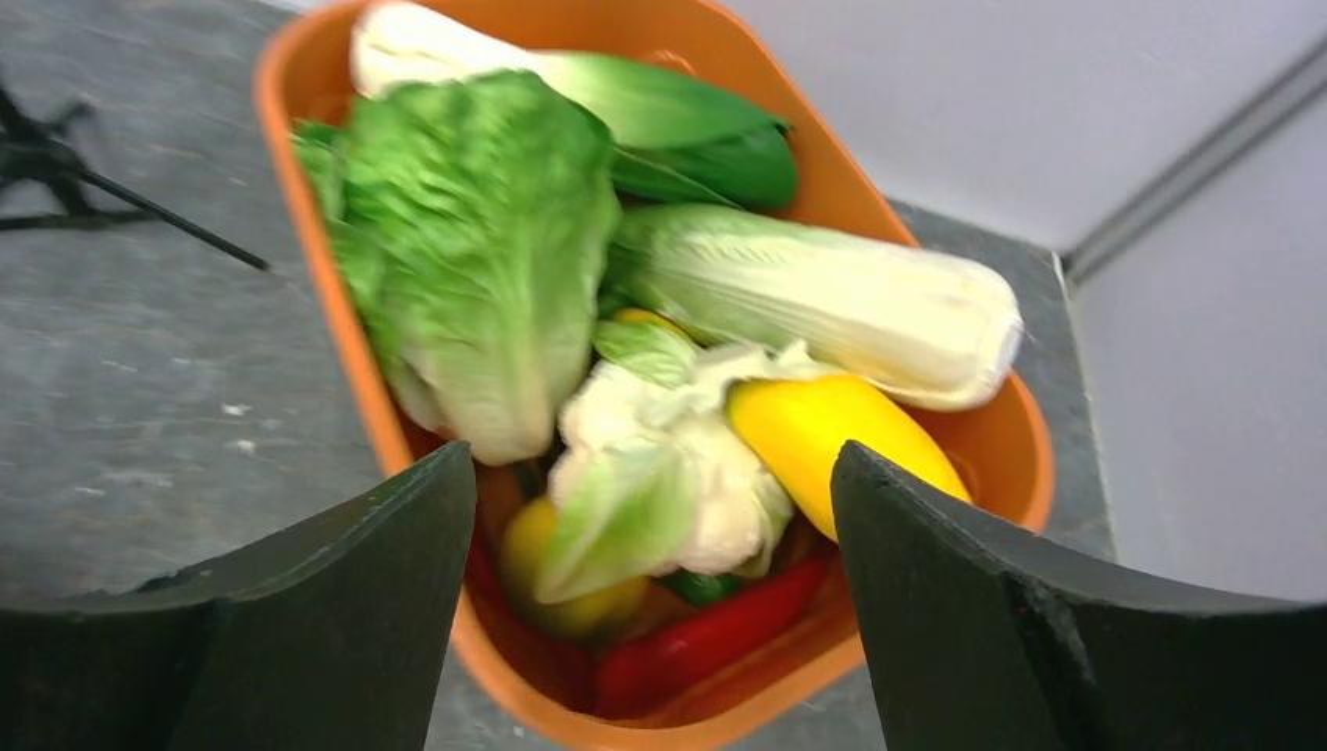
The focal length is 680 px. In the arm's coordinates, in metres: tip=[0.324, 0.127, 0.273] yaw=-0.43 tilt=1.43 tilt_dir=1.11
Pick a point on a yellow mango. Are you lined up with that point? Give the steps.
Yellow mango: pixel (794, 418)
Going straight down, the gripper lands at: (564, 619)
Gap right in the image ≈ 0.086 m
Gap up in the image ≈ 0.074 m
Image right, in the arm's axes = (cos(yaw), sin(yaw)) = (cos(-0.43), sin(-0.43)) = (0.909, -0.417)
Image up, in the arm's axes = (-sin(yaw), cos(yaw)) = (0.417, 0.909)
Move = gap right * image right + gap up * image up = 0.086 * (0.909, -0.417) + 0.074 * (0.417, 0.909) = (0.109, 0.031) m
Goal = tip + move = (0.324, 0.127) + (0.109, 0.031) = (0.433, 0.158) m
Distance to move = sqrt(0.109^2 + 0.031^2) = 0.113 m
Lined up (within 0.02 m)? 0.113 >= 0.02, so no
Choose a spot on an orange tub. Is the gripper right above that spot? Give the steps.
Orange tub: pixel (684, 35)
Going straight down, the gripper lands at: (564, 619)
Gap right in the image ≈ 0.043 m
Gap up in the image ≈ 0.338 m
Image right, in the arm's axes = (cos(yaw), sin(yaw)) = (cos(-0.43), sin(-0.43)) = (0.909, -0.417)
Image up, in the arm's axes = (-sin(yaw), cos(yaw)) = (0.417, 0.909)
Move = gap right * image right + gap up * image up = 0.043 * (0.909, -0.417) + 0.338 * (0.417, 0.909) = (0.180, 0.289) m
Goal = tip + move = (0.324, 0.127) + (0.180, 0.289) = (0.504, 0.416) m
Distance to move = sqrt(0.180^2 + 0.289^2) = 0.340 m
Lined up (within 0.02 m)? 0.340 >= 0.02, so no
